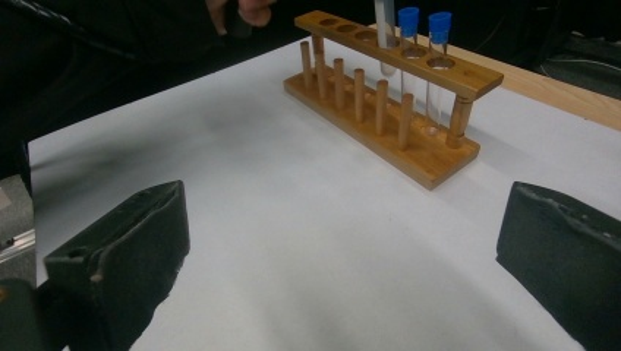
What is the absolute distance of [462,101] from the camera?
258mm

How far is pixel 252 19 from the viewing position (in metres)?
0.276

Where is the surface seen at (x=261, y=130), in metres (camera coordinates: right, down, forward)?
(-0.056, -0.051, 0.369)

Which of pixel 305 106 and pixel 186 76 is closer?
pixel 305 106

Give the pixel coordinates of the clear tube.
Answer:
[385,32]

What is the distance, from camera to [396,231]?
0.253m

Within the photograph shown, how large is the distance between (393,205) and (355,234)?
44 mm

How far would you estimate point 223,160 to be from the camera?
33.9 centimetres

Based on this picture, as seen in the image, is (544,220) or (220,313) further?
(220,313)

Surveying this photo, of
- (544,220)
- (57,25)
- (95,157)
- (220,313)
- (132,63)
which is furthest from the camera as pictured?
(95,157)

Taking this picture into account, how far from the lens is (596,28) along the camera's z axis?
1.643m

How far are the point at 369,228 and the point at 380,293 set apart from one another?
0.178 ft

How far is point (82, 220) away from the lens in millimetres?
297

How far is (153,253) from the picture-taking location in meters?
0.070

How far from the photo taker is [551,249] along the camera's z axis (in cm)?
7.0

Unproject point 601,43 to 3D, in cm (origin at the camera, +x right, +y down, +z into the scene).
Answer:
(151.3, -68.6, 164.7)

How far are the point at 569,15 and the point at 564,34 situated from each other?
0.167 meters

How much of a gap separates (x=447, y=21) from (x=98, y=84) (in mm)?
305
